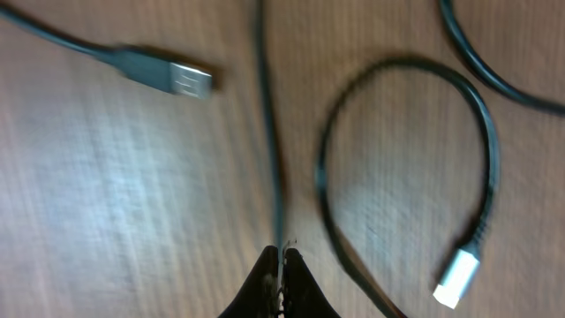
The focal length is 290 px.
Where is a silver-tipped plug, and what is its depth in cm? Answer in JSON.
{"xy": [455, 281], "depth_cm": 13.9}
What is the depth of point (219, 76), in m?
0.12
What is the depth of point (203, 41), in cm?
12.0
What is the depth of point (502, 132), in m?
0.13
